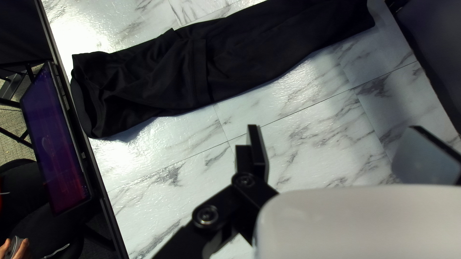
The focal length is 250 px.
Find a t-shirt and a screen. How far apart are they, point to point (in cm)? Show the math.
T-shirt: pixel (230, 57), depth ≈ 59.0 cm
Screen: pixel (55, 139), depth ≈ 63.5 cm
Difference across the image ≈ 47.8 cm
Depth difference = 63.5 − 59.0 = 4.5 cm
Total distance = √(difference across the image² + depth difference²) = √(47.8² + 4.5²) = 48.0 cm
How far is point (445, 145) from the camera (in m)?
0.122
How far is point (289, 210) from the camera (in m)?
0.074
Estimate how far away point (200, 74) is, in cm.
57.1
